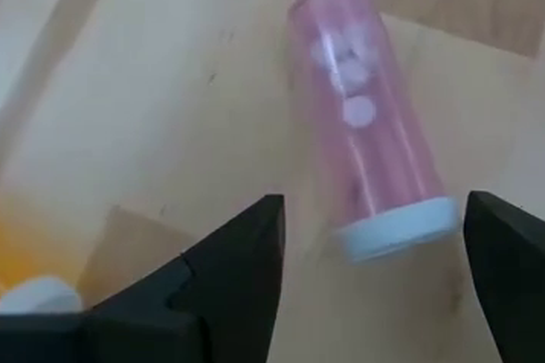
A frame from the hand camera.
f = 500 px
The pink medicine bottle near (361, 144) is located 22 millimetres from the end effector's fingertips.
